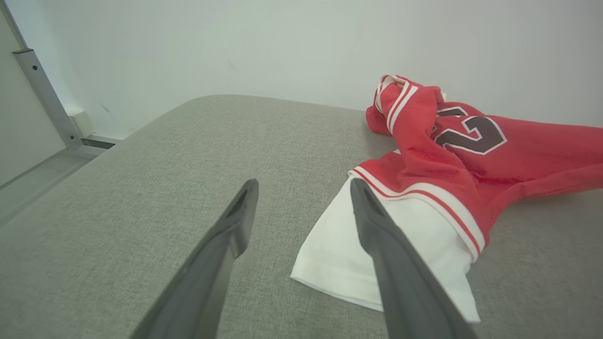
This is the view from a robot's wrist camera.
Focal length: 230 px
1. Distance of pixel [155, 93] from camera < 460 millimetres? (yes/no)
no
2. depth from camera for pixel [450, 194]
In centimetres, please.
17.8 centimetres
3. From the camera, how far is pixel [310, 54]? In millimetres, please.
556 millimetres
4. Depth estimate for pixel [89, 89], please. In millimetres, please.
701 millimetres
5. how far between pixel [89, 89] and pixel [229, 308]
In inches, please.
36.5 inches
